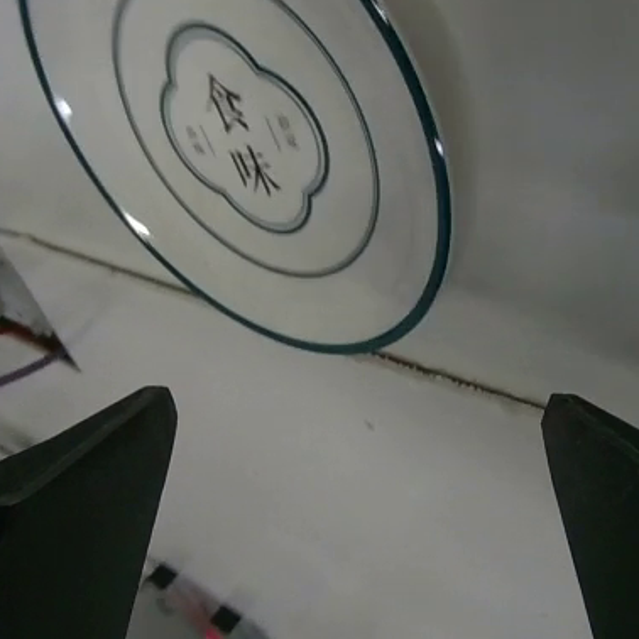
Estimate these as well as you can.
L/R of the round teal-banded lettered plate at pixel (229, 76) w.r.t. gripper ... Left
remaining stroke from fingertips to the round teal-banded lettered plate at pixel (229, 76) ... 5 in
